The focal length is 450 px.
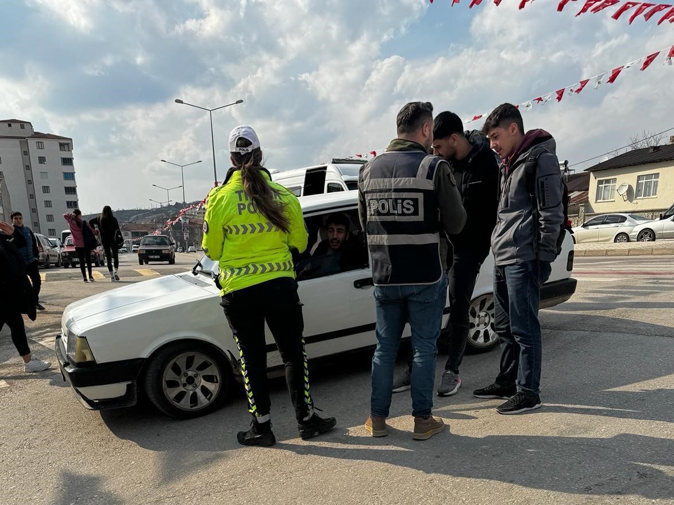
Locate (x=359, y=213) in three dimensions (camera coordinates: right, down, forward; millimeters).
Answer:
(157, -266, 3061)

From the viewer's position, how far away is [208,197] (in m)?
2.95

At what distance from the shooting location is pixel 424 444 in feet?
9.19

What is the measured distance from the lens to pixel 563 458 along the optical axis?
98.6 inches

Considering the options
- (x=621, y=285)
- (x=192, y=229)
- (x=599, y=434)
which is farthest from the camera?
(x=192, y=229)

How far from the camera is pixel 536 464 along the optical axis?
2462 mm

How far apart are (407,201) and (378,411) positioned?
138 cm

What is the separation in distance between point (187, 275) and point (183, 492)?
2343 mm

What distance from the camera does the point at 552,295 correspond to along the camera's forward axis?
4.62 meters

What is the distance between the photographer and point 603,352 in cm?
418

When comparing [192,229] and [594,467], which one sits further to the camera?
[192,229]

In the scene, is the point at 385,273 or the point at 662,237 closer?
the point at 385,273

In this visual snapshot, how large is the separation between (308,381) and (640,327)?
392 centimetres

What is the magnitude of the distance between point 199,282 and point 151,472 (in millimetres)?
1696

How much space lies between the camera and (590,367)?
384cm

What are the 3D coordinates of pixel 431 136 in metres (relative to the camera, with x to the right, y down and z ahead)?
(0.61, -0.74, 2.85)

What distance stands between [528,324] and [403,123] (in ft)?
5.33

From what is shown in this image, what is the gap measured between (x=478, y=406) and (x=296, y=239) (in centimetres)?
183

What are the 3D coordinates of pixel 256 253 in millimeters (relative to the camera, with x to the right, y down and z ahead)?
(-516, 5, 2861)

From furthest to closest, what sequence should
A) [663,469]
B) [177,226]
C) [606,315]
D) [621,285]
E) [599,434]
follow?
[177,226]
[621,285]
[606,315]
[599,434]
[663,469]

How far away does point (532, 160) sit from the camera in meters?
2.93

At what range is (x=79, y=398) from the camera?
11.0ft

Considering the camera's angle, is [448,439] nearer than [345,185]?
Yes
